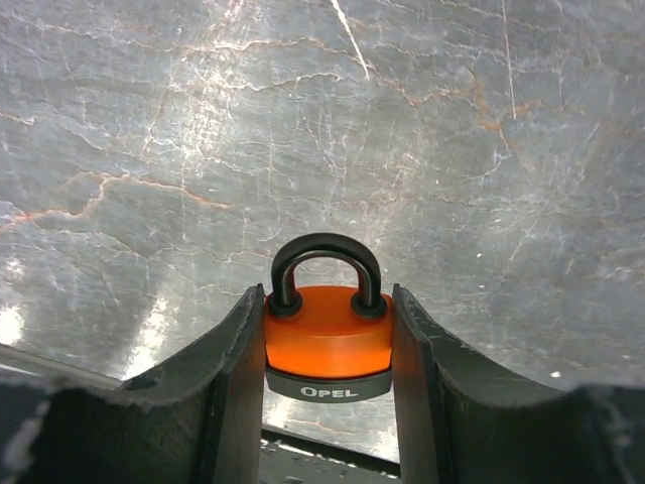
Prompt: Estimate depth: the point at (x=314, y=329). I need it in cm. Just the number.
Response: 14.2

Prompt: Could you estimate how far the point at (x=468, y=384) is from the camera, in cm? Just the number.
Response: 7.0

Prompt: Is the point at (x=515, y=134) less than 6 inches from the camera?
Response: no

